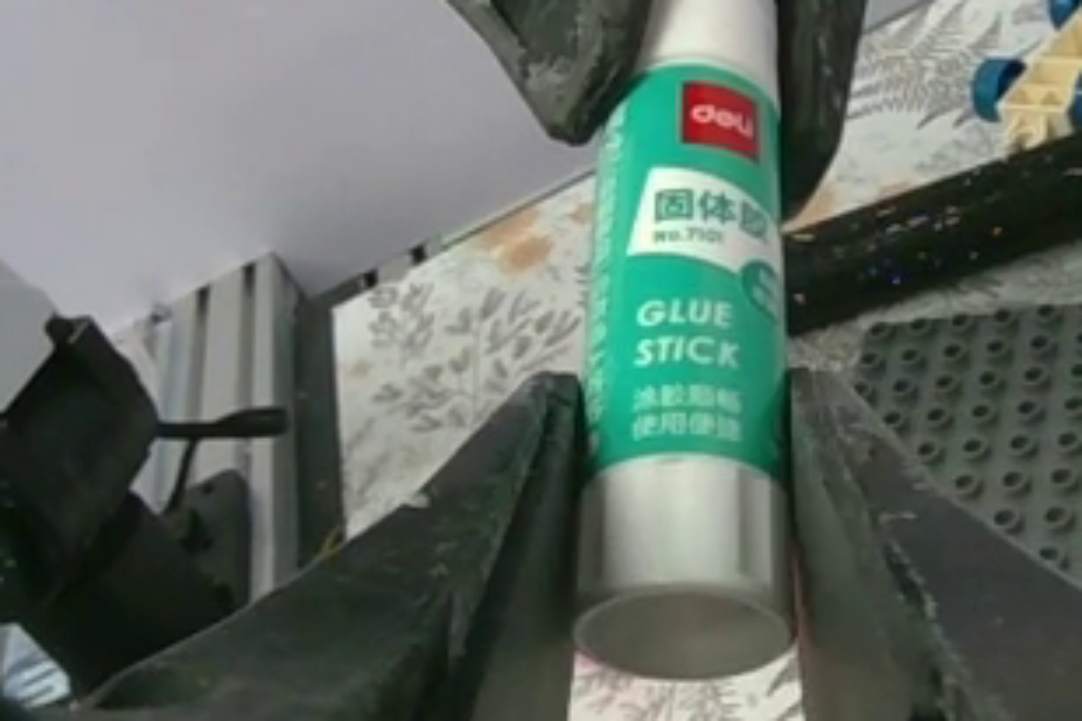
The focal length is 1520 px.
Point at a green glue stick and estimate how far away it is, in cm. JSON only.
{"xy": [681, 575], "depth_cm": 12.3}
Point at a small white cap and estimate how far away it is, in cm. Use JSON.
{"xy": [712, 26], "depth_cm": 16.5}
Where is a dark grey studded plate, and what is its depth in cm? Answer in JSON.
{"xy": [1041, 407], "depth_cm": 50.5}
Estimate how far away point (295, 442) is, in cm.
70.5
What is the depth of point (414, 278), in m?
0.781
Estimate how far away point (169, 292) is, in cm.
87.0
